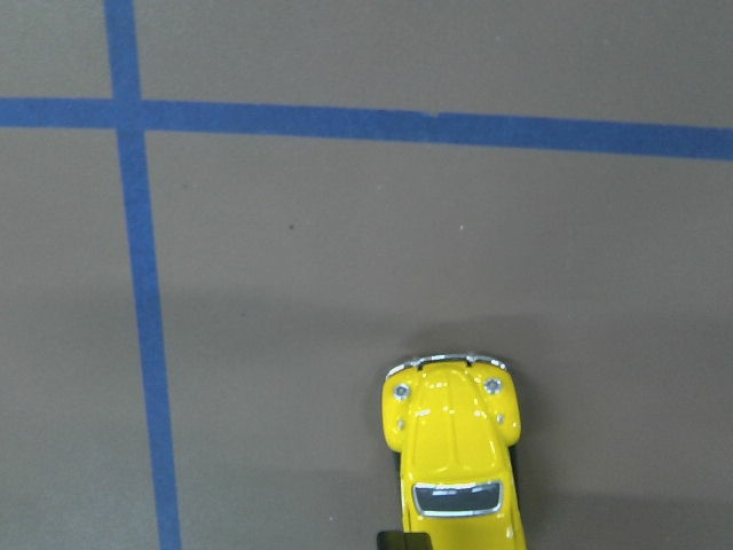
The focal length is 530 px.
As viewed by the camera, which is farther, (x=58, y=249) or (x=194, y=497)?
(x=194, y=497)

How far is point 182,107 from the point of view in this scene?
181 millimetres

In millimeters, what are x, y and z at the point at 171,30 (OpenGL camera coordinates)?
(-64, 81, -174)

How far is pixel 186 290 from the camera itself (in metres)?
0.20

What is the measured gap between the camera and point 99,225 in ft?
0.64

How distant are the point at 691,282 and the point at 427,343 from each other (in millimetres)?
94

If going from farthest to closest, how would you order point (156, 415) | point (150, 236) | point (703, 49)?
point (156, 415) > point (150, 236) > point (703, 49)

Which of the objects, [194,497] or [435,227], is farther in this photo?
[194,497]

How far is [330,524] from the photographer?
22.8 cm

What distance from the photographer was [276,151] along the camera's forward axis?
183mm

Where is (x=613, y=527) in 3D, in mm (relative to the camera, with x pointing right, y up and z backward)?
(101, -102, -216)

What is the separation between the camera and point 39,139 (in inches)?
7.41

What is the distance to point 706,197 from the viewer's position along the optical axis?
0.17 meters

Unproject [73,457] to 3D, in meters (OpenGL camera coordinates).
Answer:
(-0.126, -0.078, -0.229)

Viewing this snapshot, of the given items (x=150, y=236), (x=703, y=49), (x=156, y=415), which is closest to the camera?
(x=703, y=49)

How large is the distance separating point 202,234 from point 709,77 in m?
0.17

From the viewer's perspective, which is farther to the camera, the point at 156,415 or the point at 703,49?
the point at 156,415

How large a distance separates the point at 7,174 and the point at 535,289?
7.70 inches

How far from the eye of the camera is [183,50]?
0.17m

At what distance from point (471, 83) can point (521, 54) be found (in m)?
0.02

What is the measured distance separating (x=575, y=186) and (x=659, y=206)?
2.9 centimetres

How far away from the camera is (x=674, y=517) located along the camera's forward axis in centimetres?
21.2

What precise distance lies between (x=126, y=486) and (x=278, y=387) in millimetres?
87
